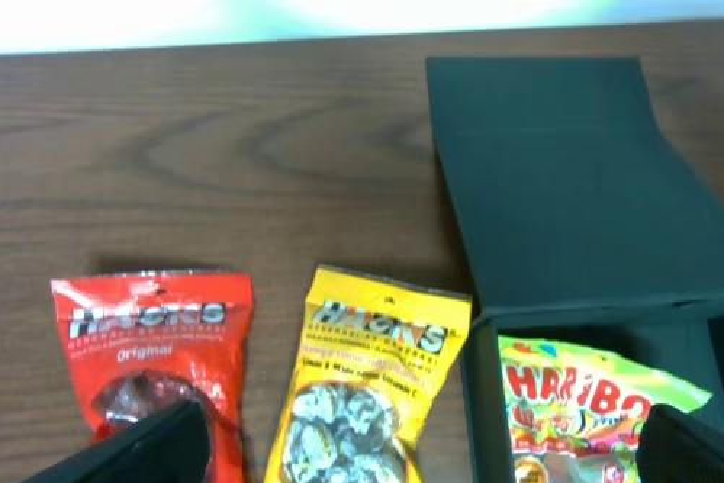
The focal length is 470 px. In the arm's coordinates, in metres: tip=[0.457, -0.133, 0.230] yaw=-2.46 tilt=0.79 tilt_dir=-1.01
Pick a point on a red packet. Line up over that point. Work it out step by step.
Red packet: at (153, 325)
Spot straight below the gripper: (375, 424)
Offset right in the image ~ -0.139 m
Offset up in the image ~ 0.055 m
Image right, in the arm's axes = (cos(yaw), sin(yaw)) = (cos(-2.46), sin(-2.46)) = (-0.777, -0.630)
Image up, in the arm's axes = (-sin(yaw), cos(yaw)) = (0.630, -0.777)
Move = offset right * image right + offset up * image up = -0.139 * (-0.777, -0.630) + 0.055 * (0.630, -0.777) = (0.143, 0.045) m
Goal = tip + move = (0.457, -0.133) + (0.143, 0.045) = (0.600, -0.088) m
Distance to move = sqrt(0.143**2 + 0.045**2) = 0.150 m
Lined up before moving (within 0.02 m)? 0.150 >= 0.02, so no
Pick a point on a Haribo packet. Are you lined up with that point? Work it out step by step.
Haribo packet: at (582, 393)
Spot straight below the gripper: (375, 424)
Offset right in the image ~ 0.132 m
Offset up in the image ~ 0.020 m
Image right, in the arm's axes = (cos(yaw), sin(yaw)) = (cos(-2.46), sin(-2.46)) = (-0.777, -0.630)
Image up, in the arm's axes = (-sin(yaw), cos(yaw)) = (0.630, -0.777)
Move = offset right * image right + offset up * image up = 0.132 * (-0.777, -0.630) + 0.020 * (0.630, -0.777) = (-0.090, -0.099) m
Goal = tip + move = (0.457, -0.133) + (-0.090, -0.099) = (0.367, -0.232) m
Distance to move = sqrt((-0.090)**2 + (-0.099)**2) = 0.134 m
Lined up (within 0.02 m)? 0.134 >= 0.02, so no
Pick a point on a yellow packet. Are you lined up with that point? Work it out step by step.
Yellow packet: at (385, 327)
Spot straight below the gripper: (375, 424)
Offset right in the image ~ 0.004 m
Offset up in the image ~ 0.060 m
Image right, in the arm's axes = (cos(yaw), sin(yaw)) = (cos(-2.46), sin(-2.46)) = (-0.777, -0.630)
Image up, in the arm's axes = (-sin(yaw), cos(yaw)) = (0.630, -0.777)
Move = offset right * image right + offset up * image up = 0.004 * (-0.777, -0.630) + 0.060 * (0.630, -0.777) = (0.035, -0.049) m
Goal = tip + move = (0.457, -0.133) + (0.035, -0.049) = (0.492, -0.182) m
Distance to move = sqrt(0.035**2 + (-0.049)**2) = 0.060 m
Lined up (within 0.02 m)? 0.060 >= 0.02, so no
